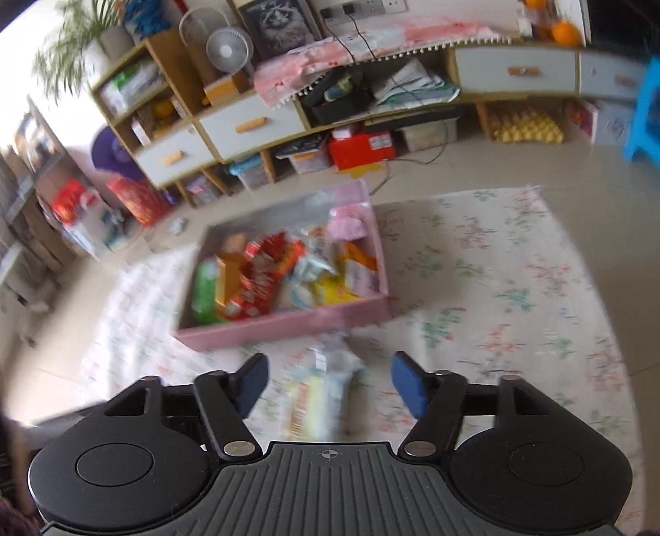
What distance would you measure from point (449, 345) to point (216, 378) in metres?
0.230

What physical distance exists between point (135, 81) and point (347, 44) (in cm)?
76.6

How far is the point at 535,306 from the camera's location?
25.3cm

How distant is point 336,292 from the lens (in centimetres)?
31.5

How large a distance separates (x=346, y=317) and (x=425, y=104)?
82.5cm

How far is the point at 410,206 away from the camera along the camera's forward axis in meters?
0.389

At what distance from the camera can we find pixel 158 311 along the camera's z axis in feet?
1.408

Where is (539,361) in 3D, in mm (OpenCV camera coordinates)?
(185, 68, 222)

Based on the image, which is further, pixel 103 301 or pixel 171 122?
pixel 103 301

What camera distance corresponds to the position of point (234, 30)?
74.3 centimetres

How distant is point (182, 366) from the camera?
0.348 meters

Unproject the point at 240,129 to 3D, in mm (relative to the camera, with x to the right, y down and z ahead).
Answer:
(-318, -548, 957)

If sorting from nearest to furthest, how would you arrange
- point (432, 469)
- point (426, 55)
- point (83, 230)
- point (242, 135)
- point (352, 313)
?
point (432, 469)
point (352, 313)
point (426, 55)
point (242, 135)
point (83, 230)

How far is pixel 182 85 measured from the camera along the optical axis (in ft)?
2.781

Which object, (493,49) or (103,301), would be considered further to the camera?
(103,301)

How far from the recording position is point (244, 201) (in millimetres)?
1190

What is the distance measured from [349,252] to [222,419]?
10.50 inches

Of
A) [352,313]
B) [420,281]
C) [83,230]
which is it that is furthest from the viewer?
[83,230]

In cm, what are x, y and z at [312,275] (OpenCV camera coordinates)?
(-1.8, -0.9, 30.2)

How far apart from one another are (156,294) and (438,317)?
0.432 metres

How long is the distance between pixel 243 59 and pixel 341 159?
529 millimetres

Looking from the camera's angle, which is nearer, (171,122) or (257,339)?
(257,339)

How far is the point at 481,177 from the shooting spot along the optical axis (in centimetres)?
83.6
